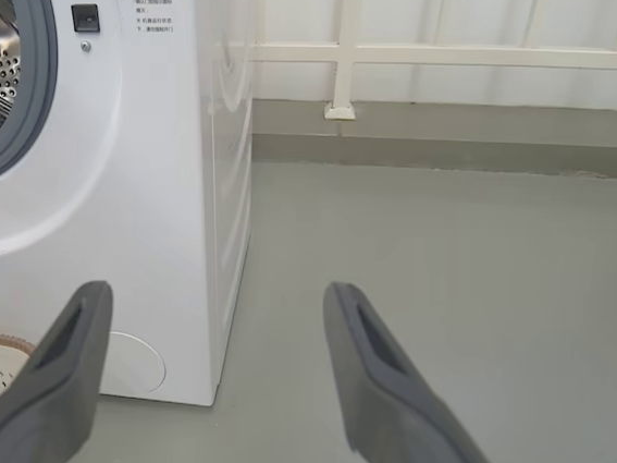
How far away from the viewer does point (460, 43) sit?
about 122.3 cm
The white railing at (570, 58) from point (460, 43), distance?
about 21.3 cm
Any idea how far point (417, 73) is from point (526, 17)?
about 24.3 cm
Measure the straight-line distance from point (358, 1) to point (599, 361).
about 78.2 cm
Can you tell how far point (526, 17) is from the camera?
about 119.6 cm
